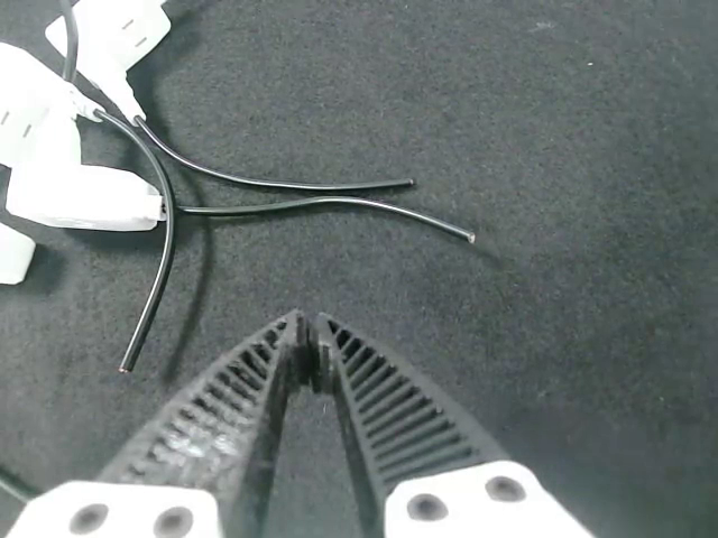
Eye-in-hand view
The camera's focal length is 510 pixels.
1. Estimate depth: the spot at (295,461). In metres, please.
0.176 metres
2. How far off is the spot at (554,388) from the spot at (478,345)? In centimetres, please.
2.8 centimetres
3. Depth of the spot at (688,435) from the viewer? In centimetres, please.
15.7 centimetres
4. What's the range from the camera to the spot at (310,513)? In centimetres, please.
17.0 centimetres
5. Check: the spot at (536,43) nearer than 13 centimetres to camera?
no
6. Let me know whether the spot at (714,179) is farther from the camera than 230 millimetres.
no
